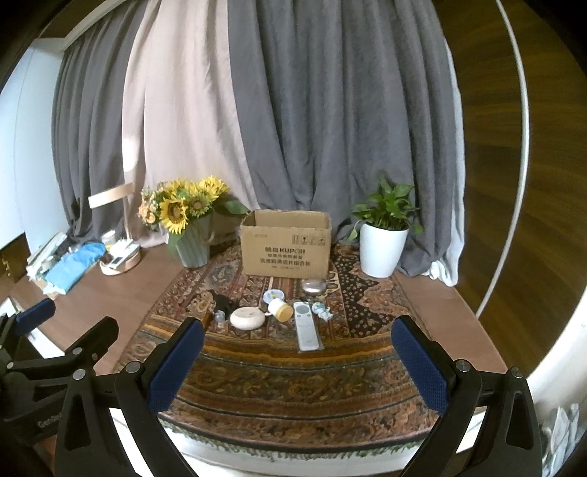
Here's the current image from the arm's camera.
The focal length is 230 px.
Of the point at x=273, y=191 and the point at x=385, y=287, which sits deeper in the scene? The point at x=273, y=191.
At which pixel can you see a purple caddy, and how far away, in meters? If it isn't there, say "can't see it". can't see it
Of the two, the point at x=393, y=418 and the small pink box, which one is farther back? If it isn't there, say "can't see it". can't see it
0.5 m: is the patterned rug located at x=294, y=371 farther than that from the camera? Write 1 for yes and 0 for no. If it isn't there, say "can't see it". 0
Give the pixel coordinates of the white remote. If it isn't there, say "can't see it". x=305, y=325
